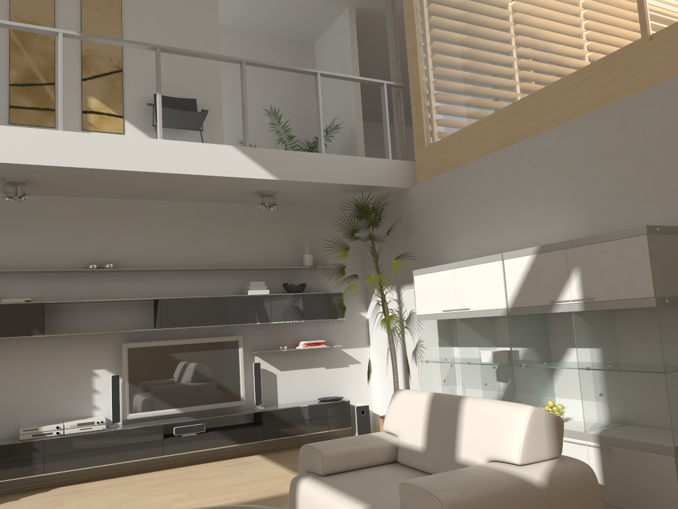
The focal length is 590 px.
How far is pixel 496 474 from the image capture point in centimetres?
265

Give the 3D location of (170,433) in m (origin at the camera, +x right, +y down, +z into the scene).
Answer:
(-1.70, 1.80, 5.91)

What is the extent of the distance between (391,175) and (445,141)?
67cm

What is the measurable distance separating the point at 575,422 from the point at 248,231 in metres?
3.89

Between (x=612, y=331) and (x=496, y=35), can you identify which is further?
(x=496, y=35)

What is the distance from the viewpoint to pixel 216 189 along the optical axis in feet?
19.2

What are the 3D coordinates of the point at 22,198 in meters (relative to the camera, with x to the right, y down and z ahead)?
(-2.71, -0.48, 5.03)

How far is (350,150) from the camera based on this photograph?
7.61m

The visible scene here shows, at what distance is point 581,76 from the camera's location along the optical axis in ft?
14.6

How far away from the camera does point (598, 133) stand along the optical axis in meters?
4.18

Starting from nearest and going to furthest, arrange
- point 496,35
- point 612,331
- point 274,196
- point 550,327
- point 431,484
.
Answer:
point 431,484, point 612,331, point 550,327, point 496,35, point 274,196

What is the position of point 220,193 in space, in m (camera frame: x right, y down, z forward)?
(-1.22, -0.63, 6.01)

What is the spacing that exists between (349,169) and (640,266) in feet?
10.4

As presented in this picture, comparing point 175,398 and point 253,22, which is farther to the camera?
point 253,22

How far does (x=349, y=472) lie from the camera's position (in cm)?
345

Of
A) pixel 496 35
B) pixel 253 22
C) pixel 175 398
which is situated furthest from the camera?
pixel 253 22

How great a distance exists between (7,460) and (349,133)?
17.0ft

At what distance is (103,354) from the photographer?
573 cm

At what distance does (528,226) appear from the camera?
15.7 feet

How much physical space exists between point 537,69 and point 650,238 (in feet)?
6.61

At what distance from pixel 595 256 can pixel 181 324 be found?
3.87 meters

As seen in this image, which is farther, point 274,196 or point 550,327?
point 274,196

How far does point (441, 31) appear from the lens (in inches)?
235
